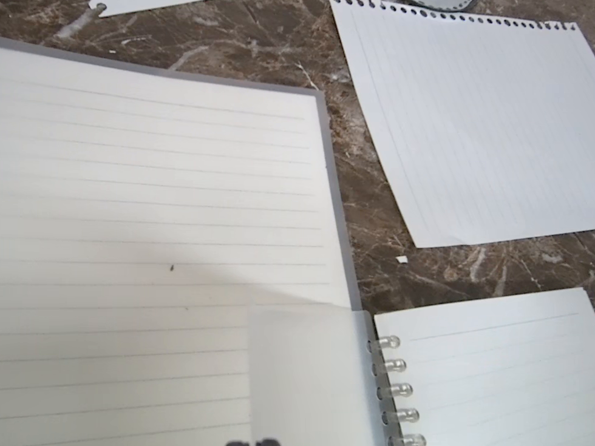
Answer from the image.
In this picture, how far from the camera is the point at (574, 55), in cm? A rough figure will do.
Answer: 38 centimeters
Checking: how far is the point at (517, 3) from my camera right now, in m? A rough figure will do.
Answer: 0.38 meters
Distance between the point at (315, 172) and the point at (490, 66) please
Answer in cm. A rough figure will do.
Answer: 19 centimeters
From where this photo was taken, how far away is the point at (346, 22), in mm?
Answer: 285 millimeters
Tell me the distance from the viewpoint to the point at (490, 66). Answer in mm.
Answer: 327 millimeters
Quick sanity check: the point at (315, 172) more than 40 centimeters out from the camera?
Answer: No
